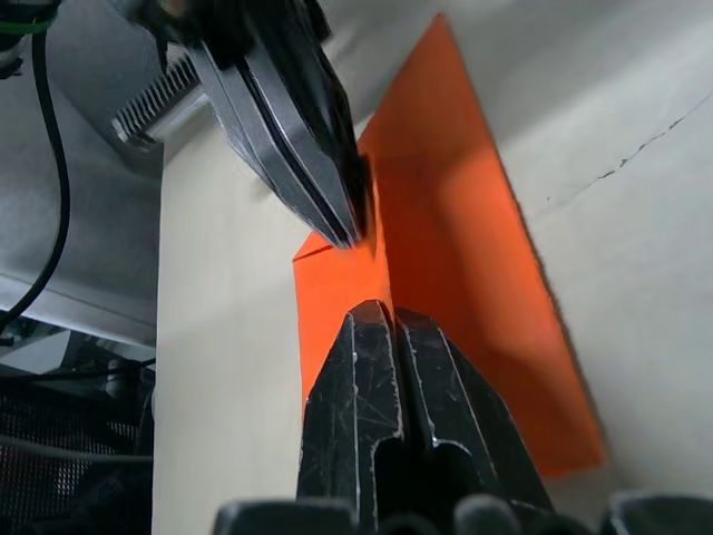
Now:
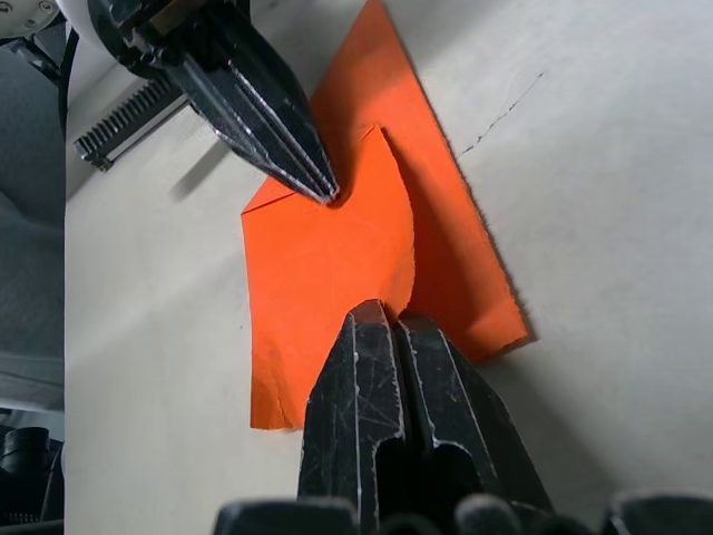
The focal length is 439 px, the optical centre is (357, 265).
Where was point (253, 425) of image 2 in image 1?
hidden
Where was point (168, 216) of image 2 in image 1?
[259, 199]
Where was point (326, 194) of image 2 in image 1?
moved
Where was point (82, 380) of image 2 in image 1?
[173, 356]
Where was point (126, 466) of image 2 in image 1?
[210, 452]
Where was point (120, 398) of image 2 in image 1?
[207, 383]
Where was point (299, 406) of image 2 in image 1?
hidden
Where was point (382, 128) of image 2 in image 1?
moved
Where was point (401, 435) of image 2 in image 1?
on the gripper
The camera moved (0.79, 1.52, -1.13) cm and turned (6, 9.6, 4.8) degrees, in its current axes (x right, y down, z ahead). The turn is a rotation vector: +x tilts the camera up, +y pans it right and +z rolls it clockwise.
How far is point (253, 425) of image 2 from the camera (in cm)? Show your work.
Match in image 1: hidden, so can't triangulate
Estimated depth: about 11.3 cm
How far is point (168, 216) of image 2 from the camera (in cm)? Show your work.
Match in image 1: (259, 199)
Lens distortion: small
Corrected for the turn = (259, 199) rotated by (-6, -9.6, -4.8) degrees = (176, 255)
Disparity in y = 255 - 216 = 39 px
Pixels from centre = 255 - 265 = -10 px
Depth = (focal length * move down - pixels from centre * move ahead) / disparity = (439 * 1.52 - (-10) * (-1.13)) / 39 = (667.28 - 11.3) / 39 = 655.98 / 39 = 16.8 cm
